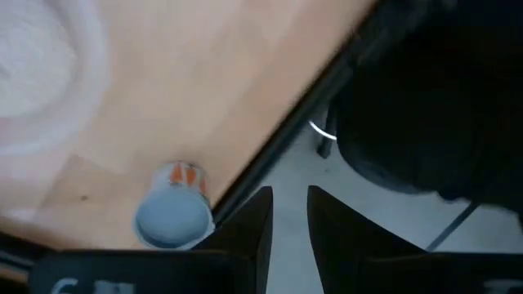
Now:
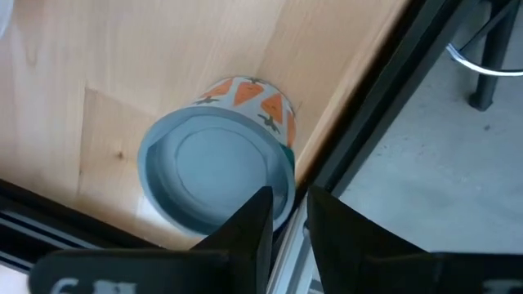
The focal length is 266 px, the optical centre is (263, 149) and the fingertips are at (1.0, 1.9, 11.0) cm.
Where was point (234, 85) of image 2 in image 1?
[182, 172]
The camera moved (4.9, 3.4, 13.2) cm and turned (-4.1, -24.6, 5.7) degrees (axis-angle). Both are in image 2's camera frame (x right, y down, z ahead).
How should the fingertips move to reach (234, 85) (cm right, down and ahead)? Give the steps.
In image 1: (182, 172)
Lens distortion: small
With the camera's turn undone = (182, 172) rotated by (4.1, 24.6, -5.7) degrees = (300, 154)
Parallax in y = 154 - 85 = 69 px
Pixels from centre = 154 - 149 = 5 px
Depth = (focal length * move down - pixels from centre * move ahead) / parallax = (266 * 3.4 - 5 * 13.2) / 69 = (904.4 - 66) / 69 = 838.4 / 69 = 12.2 cm
Right of the camera = (x - centre x) * depth / focal length = (234 - 263) * 12.2 / 266 = -1.3 cm
Down from the camera = (y - centre y) * depth / focal length = (85 - 149) * 12.2 / 266 = -2.9 cm
From the fingertips = (right, down, depth) - fingertips = (-1.3, -2.9, 12.2) - (1.0, 1.9, 11.0) = (-2.3, -4.8, 1.2) cm
If I closed now, would that point be between the fingertips? no
